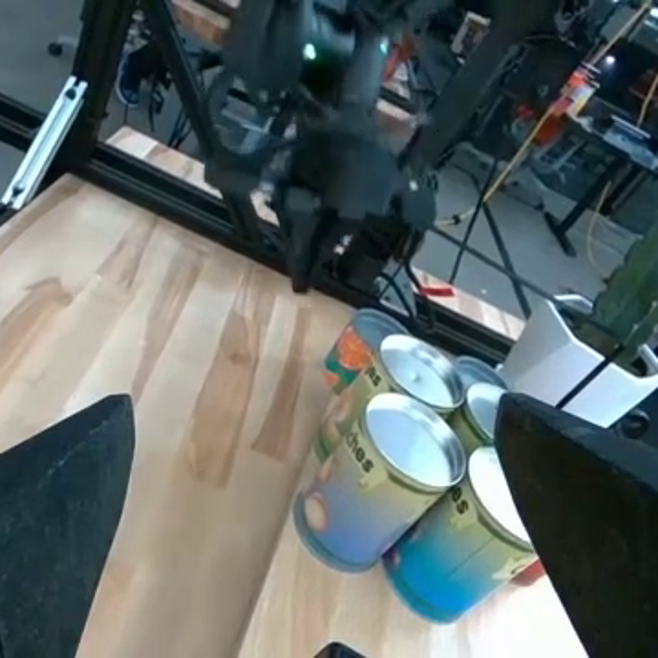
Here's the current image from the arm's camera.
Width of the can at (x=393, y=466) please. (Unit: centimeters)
6.0
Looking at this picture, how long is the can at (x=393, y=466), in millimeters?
116
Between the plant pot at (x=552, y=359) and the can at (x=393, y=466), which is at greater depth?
plant pot
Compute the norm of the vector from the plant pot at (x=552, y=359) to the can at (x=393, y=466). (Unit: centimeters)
33.9
